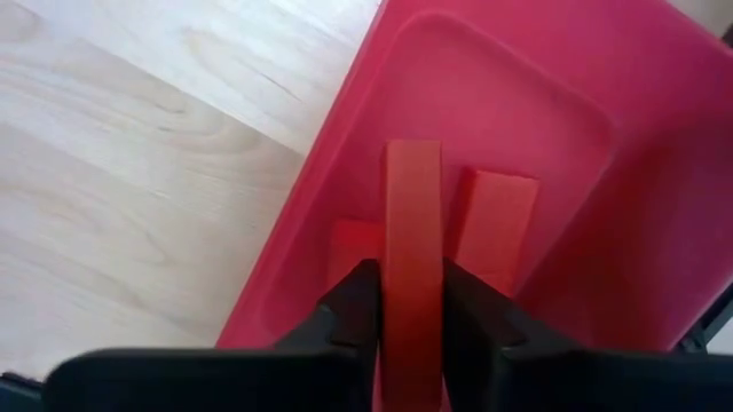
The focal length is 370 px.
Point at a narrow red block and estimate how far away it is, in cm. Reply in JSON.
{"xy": [414, 224], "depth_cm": 8.3}
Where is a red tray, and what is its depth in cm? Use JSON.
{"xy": [568, 92], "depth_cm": 15.4}
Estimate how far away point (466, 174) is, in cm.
15.8
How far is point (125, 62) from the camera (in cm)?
14.5
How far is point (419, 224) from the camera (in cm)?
8.3
